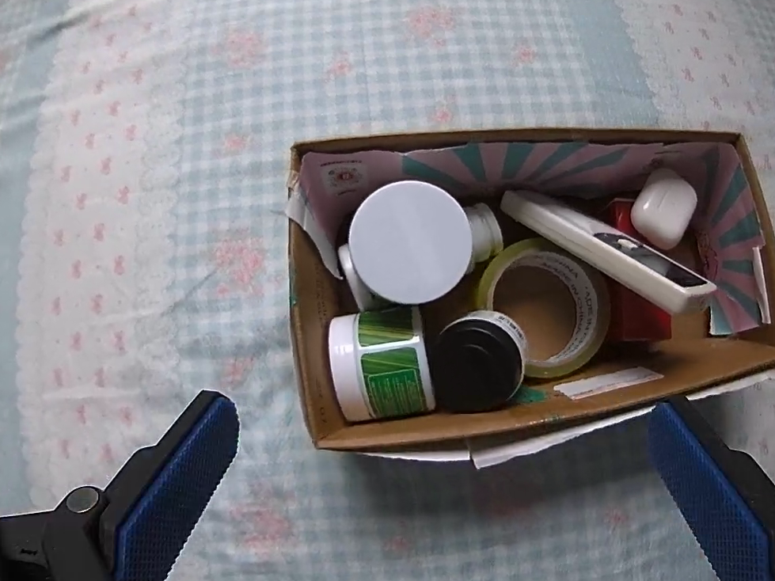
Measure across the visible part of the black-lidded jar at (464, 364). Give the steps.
Real size ~ 5.2 cm
Edges: (431, 369), (523, 357)
Size in pixels = sqrt((523 - 431)**2 + (369 - 357)**2) = 93 px
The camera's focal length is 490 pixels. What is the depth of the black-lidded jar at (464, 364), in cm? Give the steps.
Distance = focal length * real size / size in pixels = 490 * 5.2 / 93 = 27.4 cm
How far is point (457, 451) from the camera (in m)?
0.224
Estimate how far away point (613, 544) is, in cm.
31.4
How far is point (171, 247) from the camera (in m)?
0.308
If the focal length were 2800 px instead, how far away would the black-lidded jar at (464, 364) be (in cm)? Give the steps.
Distance = focal length * real size / size in pixels = 2800 * 5.2 / 93 = 156.6 cm
